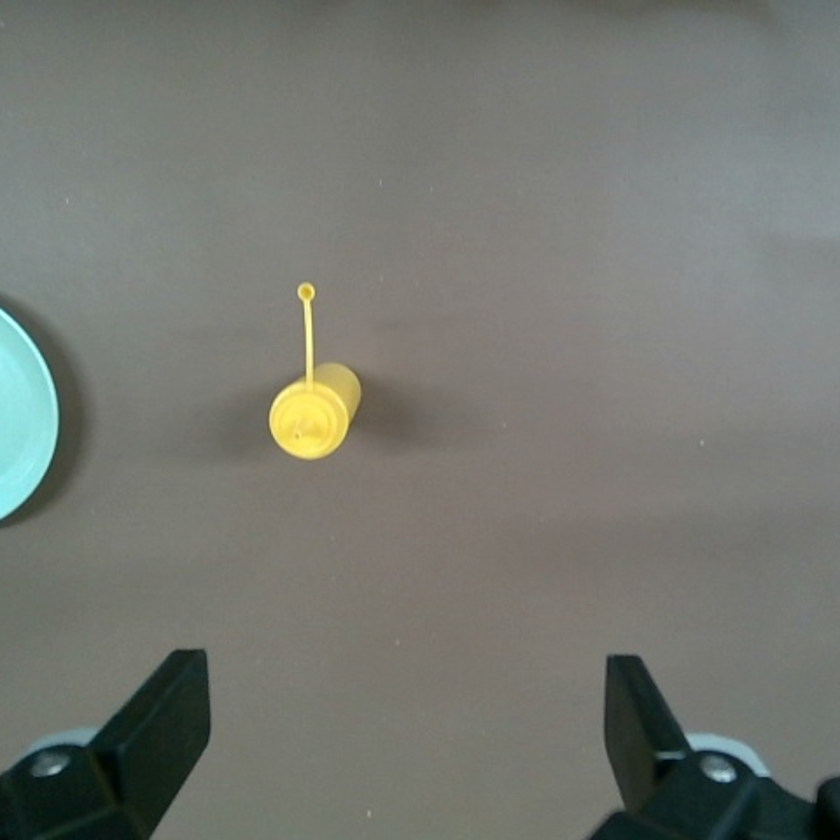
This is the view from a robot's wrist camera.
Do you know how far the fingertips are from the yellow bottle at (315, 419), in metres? 0.254m
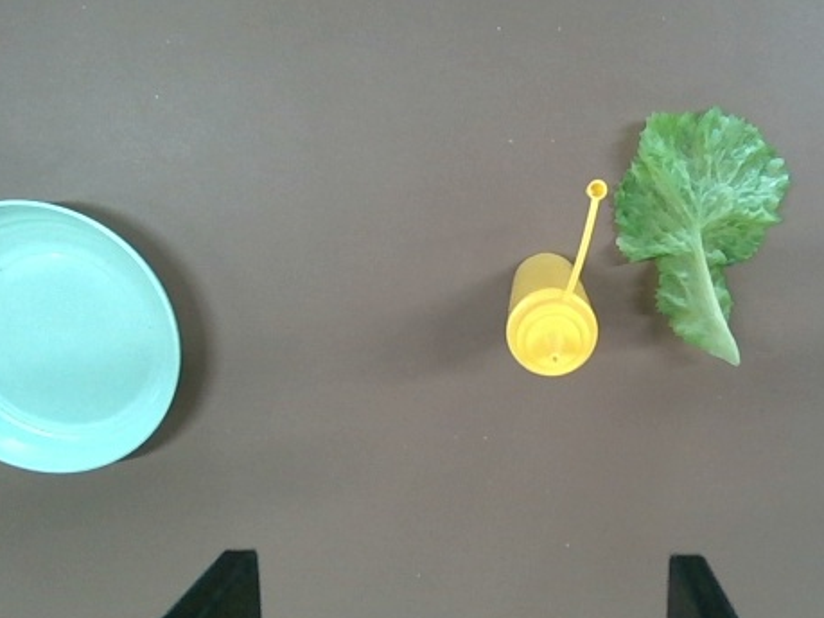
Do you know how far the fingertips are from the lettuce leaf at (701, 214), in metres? 0.354m
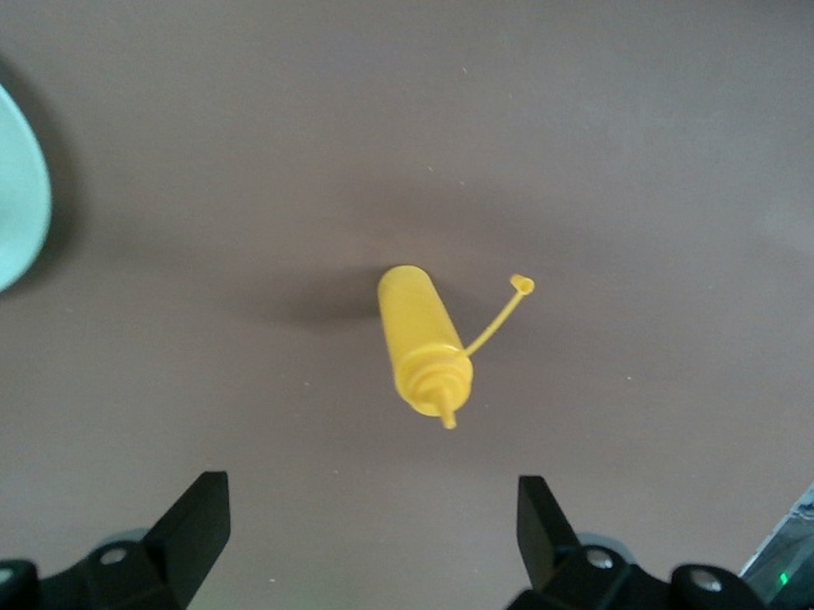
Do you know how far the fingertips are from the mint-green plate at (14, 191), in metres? 0.343m
